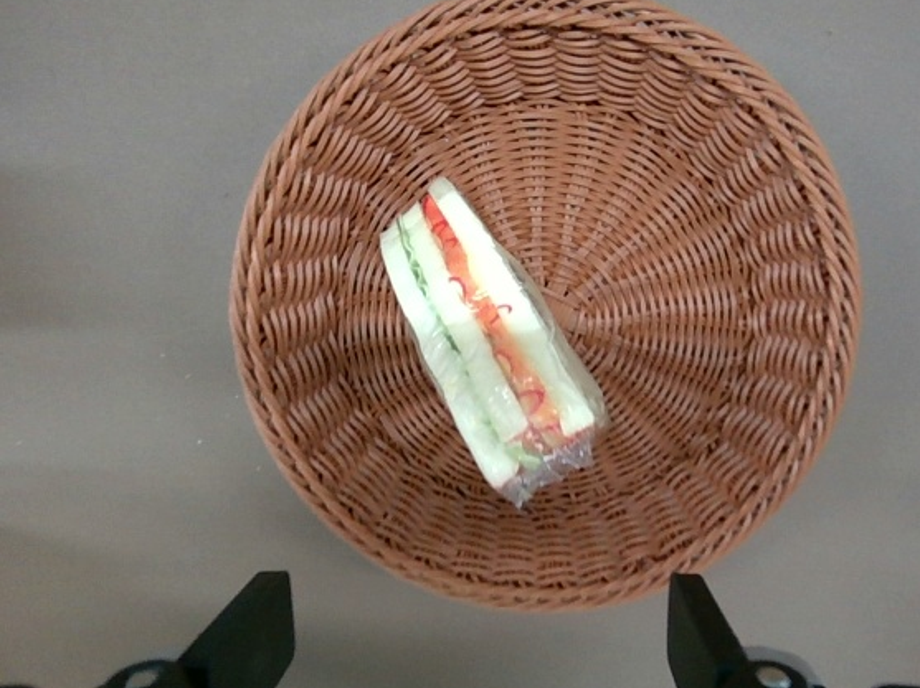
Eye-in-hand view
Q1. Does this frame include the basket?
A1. yes

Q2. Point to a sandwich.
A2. 488,362

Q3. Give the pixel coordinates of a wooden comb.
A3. not in the image

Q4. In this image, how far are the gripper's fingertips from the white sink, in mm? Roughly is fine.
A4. not in view

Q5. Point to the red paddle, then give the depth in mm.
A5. not in the image

